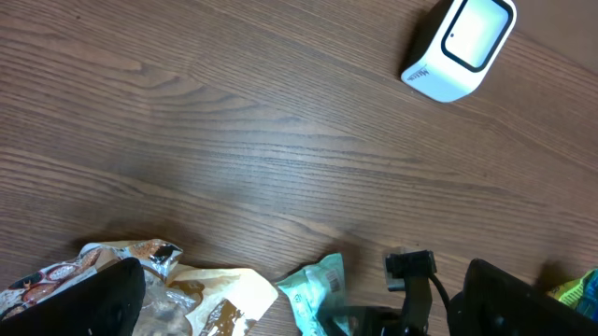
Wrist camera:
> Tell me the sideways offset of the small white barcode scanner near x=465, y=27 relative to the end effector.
19.9 cm to the right
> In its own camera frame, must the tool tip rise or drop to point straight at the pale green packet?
Down
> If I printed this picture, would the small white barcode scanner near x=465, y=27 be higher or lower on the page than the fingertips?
Higher
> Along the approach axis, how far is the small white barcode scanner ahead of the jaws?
33.1 cm
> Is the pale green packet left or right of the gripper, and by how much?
1.3 cm to the right
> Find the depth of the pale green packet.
35.1 cm
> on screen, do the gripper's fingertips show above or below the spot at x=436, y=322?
Above
